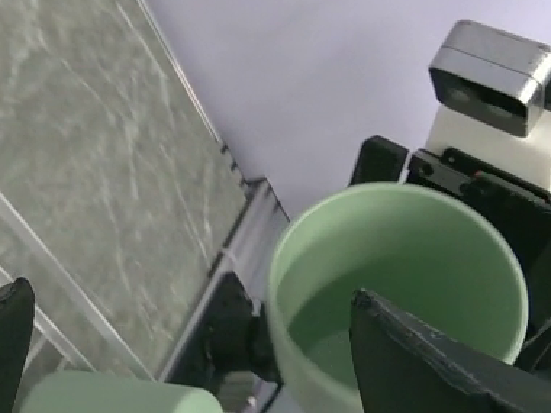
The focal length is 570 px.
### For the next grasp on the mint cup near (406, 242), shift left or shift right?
right

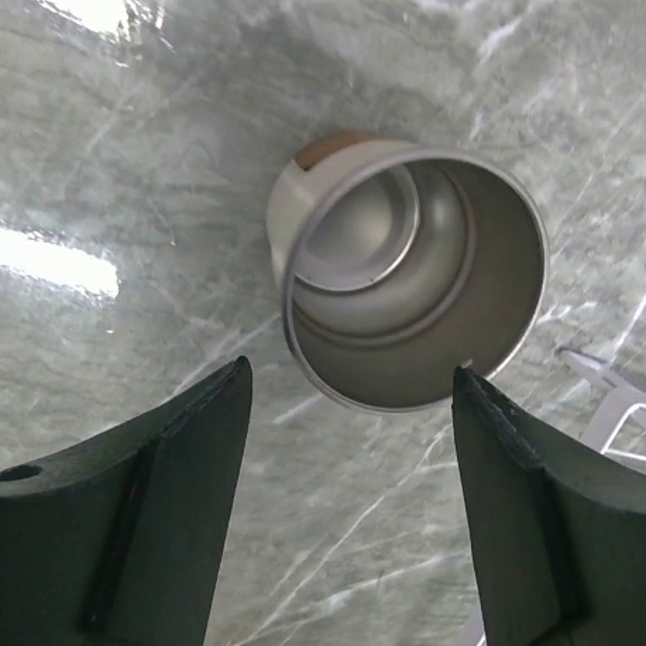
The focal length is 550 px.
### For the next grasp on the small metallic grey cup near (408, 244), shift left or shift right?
right

